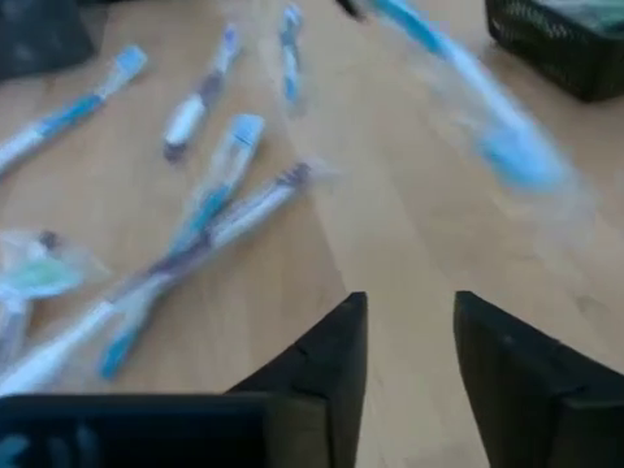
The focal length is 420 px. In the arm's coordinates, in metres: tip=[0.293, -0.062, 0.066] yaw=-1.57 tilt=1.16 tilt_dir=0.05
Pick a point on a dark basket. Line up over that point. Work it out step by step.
Dark basket: pixel (602, 63)
Going straight down, the gripper lands at: (417, 417)
Offset right in the image ~ 0.129 m
Offset up in the image ~ 0.194 m
Image right, in the arm's axes = (cos(yaw), sin(yaw)) = (cos(-1.57), sin(-1.57)) = (0.001, -1.000)
Image up, in the arm's axes = (-sin(yaw), cos(yaw)) = (1.000, 0.001)
Move = offset right * image right + offset up * image up = 0.129 * (0.001, -1.000) + 0.194 * (1.000, 0.001) = (0.194, -0.129) m
Goal = tip + move = (0.293, -0.062) + (0.194, -0.129) = (0.487, -0.191) m
Length of the move = sqrt(0.194**2 + (-0.129)**2) = 0.233 m
Already lined up (within 0.02 m)? 0.233 >= 0.02, so no
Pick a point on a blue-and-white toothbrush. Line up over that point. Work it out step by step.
Blue-and-white toothbrush: pixel (16, 150)
Going straight down, the gripper lands at: (417, 417)
Offset right in the image ~ -0.269 m
Offset up in the image ~ 0.188 m
Image right, in the arm's axes = (cos(yaw), sin(yaw)) = (cos(-1.57), sin(-1.57)) = (0.001, -1.000)
Image up, in the arm's axes = (-sin(yaw), cos(yaw)) = (1.000, 0.001)
Move = offset right * image right + offset up * image up = -0.269 * (0.001, -1.000) + 0.188 * (1.000, 0.001) = (0.188, 0.269) m
Goal = tip + move = (0.293, -0.062) + (0.188, 0.269) = (0.481, 0.207) m
Length of the move = sqrt(0.188**2 + 0.269**2) = 0.328 m
Already lined up (within 0.02 m)? 0.328 >= 0.02, so no
